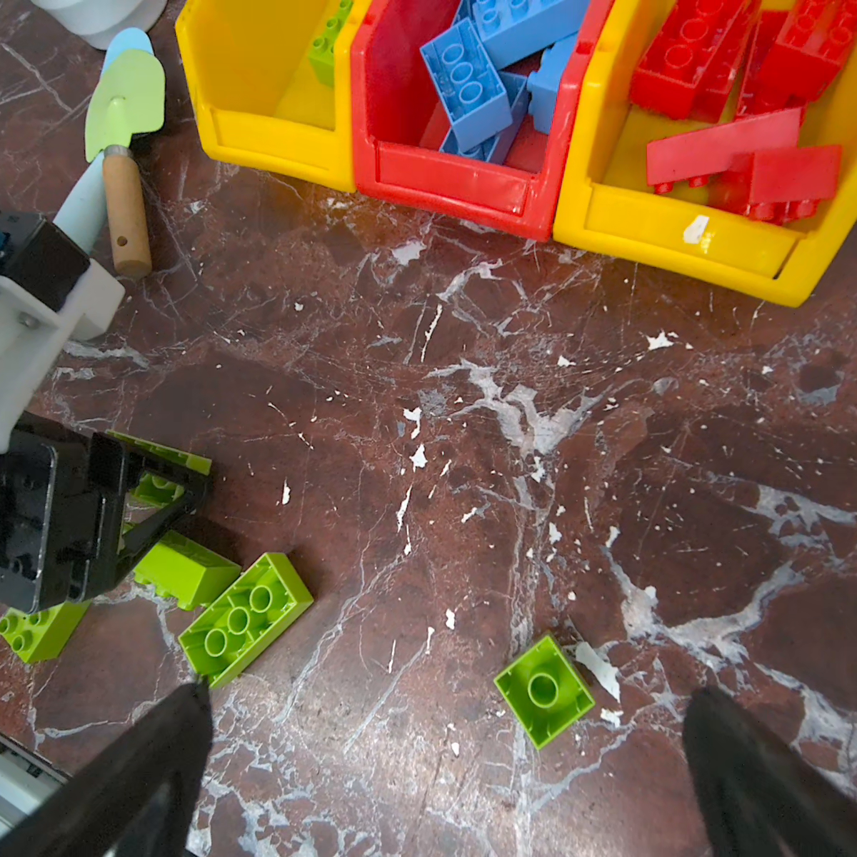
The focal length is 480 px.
Query: If a robot sorting these two by position mixed up its rule and ordered them right-to-left instead of left-to-right, which comes first, the small green lego located at (x=541, y=685) or the long lime green brick located at (x=266, y=599)?
Result: the small green lego
Query: A person stands opposite the camera, facing it. Is 'reach left from the small green lego located at (x=541, y=685)' the right advice for getting the long lime green brick located at (x=266, y=599)?
Result: no
Query: If this photo were flipped vertically, which side would the yellow bin located at (x=765, y=260) be on, right or left?
Result: right
